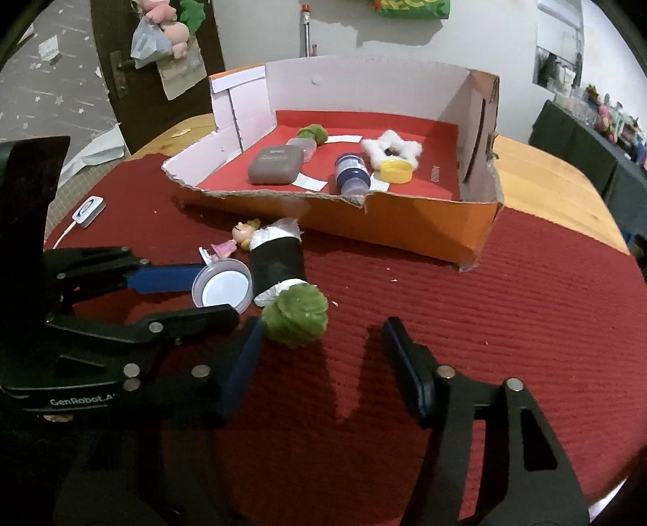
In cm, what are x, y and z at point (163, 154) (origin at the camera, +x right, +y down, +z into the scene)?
(-28.9, -18.8, 36.0)

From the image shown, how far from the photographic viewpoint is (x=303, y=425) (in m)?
0.099

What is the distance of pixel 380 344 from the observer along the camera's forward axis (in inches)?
4.88

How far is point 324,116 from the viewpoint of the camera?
0.304 meters

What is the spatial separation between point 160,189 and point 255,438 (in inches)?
12.22

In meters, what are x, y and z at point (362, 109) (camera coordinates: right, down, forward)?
(0.052, -0.193, 0.282)

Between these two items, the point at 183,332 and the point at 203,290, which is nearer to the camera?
the point at 183,332

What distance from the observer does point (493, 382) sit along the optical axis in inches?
3.86

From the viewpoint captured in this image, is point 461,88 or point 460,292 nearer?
point 460,292

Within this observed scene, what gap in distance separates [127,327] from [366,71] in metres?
0.338

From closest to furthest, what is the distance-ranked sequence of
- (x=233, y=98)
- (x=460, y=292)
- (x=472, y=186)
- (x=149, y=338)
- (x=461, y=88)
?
(x=149, y=338)
(x=460, y=292)
(x=472, y=186)
(x=461, y=88)
(x=233, y=98)

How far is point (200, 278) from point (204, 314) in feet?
0.138

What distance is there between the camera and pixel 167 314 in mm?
103

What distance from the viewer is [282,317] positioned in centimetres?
11.0

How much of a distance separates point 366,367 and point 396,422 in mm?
33

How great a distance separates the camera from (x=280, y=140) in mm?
303

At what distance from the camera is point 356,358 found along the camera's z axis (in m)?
0.120

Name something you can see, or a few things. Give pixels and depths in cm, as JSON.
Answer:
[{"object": "yellow lid", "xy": [396, 170], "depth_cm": 21.1}, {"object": "white fluffy star", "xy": [391, 147], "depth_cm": 24.2}, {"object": "green pompom", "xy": [294, 319], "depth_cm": 10.8}]
